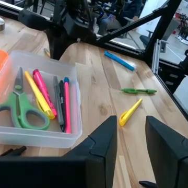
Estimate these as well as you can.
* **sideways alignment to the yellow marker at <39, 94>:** Left by 15.3 cm
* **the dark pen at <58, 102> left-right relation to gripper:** Left
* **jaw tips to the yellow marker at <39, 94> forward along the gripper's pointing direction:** 19.0 cm
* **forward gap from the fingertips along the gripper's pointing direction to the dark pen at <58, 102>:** 19.2 cm
